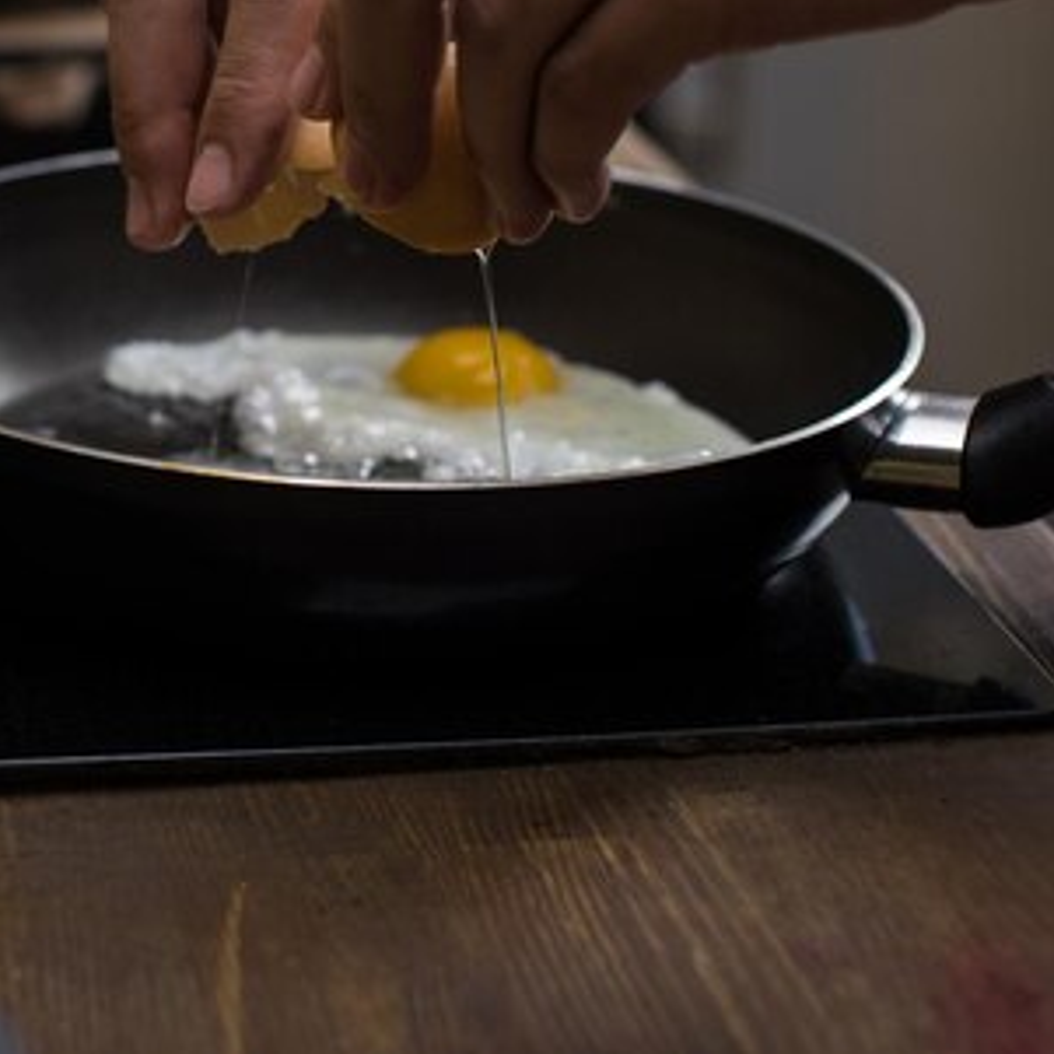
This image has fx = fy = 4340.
The egg at column 421, row 404: how long in m? Answer: 0.151 metres.
Quick one: the egg at column 421, row 404 or the black glass cooktop at column 281, row 702, which is farther out from the camera? Answer: The egg.
What's the distance to the non-stick pan interior from the camera position in m? Answer: 1.120 metres.
